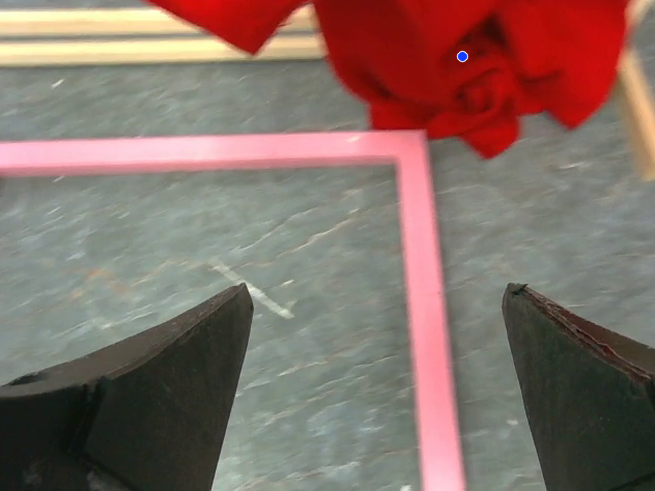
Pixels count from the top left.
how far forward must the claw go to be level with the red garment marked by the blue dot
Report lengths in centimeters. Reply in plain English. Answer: 21.8 cm or so.
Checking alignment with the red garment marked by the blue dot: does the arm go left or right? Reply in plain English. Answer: Hmm, right.
